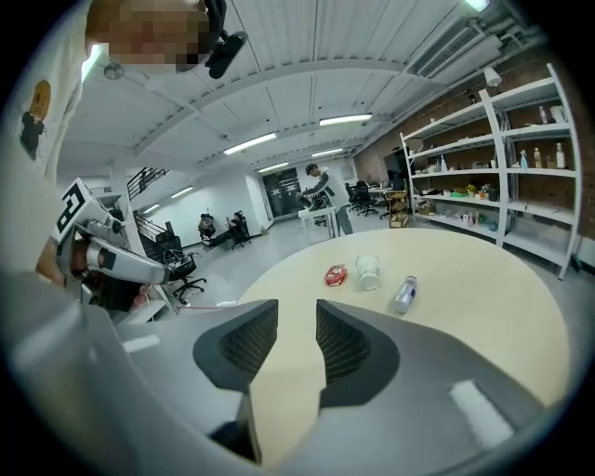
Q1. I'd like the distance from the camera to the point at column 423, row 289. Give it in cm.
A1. 28.1 cm

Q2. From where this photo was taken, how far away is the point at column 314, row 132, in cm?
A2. 385.0 cm

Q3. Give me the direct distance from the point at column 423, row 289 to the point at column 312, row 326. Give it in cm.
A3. 30.3 cm

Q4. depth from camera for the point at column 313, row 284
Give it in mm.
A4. 459 mm

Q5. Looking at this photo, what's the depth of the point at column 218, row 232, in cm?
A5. 509.6 cm

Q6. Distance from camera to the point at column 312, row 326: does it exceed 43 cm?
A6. no

